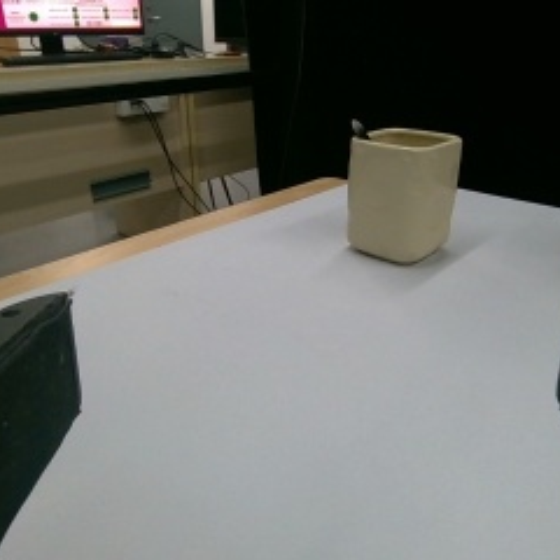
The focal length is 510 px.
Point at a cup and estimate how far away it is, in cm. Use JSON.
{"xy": [402, 178], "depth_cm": 42.9}
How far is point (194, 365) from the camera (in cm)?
33.5
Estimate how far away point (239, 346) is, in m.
0.353
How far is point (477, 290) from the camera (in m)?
0.421
